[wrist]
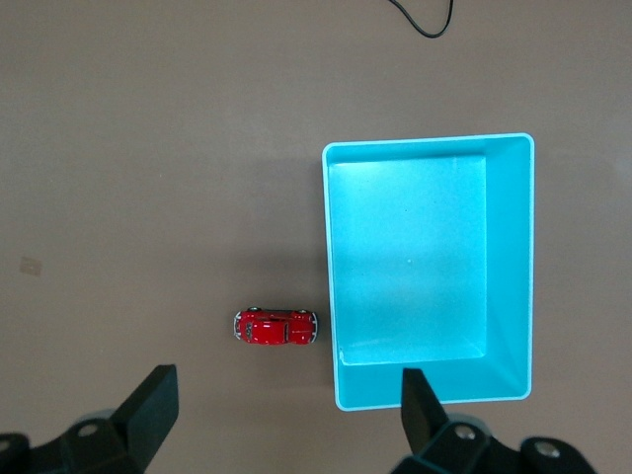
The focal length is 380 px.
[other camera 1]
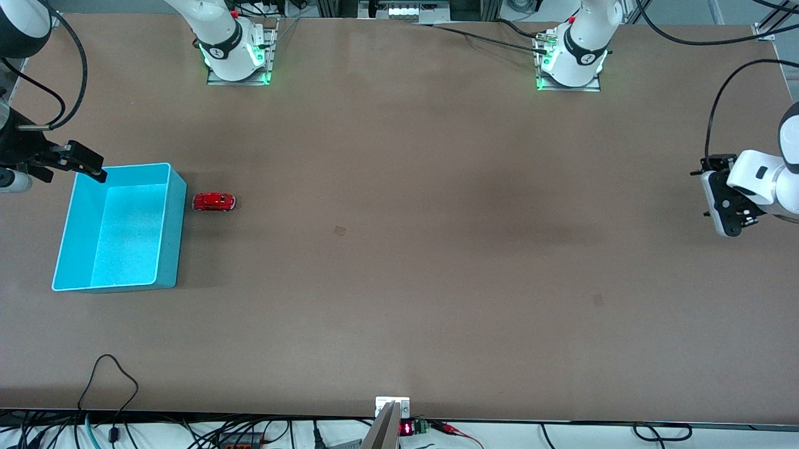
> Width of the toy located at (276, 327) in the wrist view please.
around 47 mm
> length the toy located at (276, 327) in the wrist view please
around 116 mm
